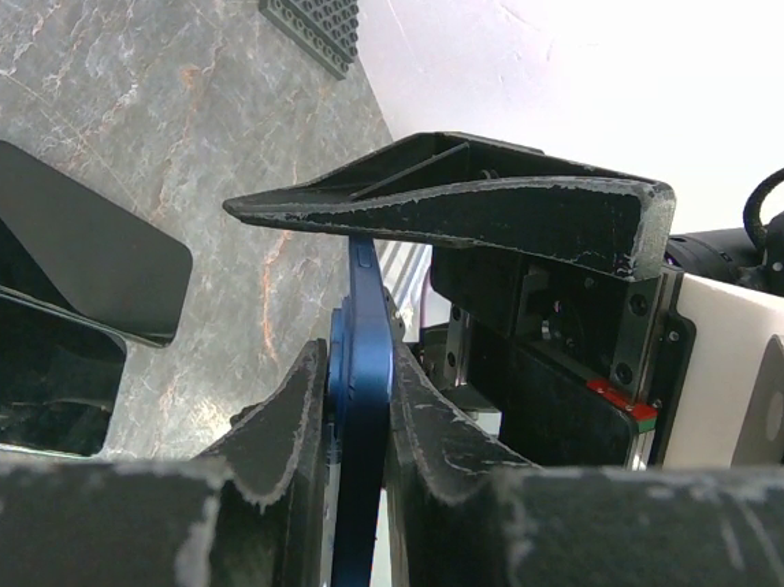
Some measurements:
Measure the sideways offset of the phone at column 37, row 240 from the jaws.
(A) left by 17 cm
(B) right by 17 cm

(A)

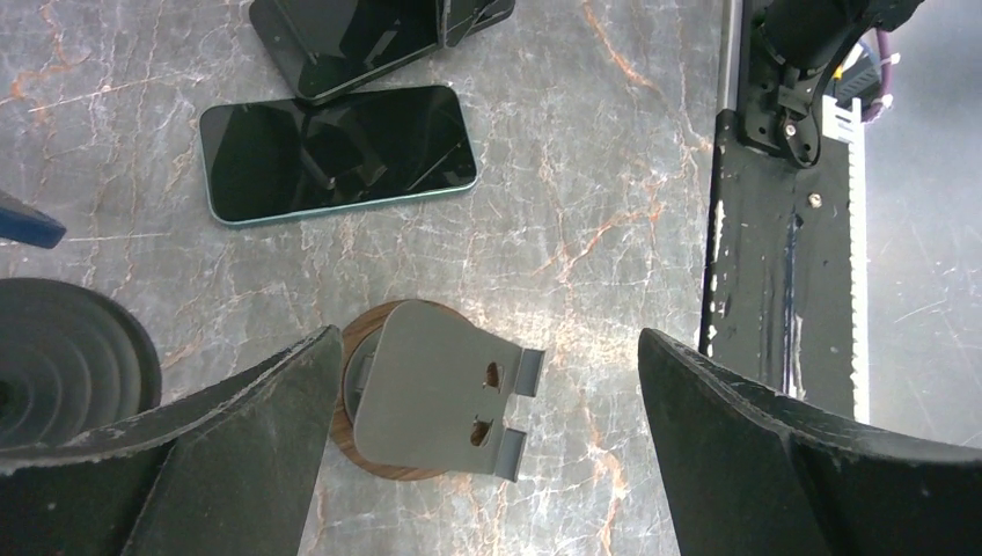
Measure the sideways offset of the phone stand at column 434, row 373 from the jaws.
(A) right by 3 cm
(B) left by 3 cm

(B)

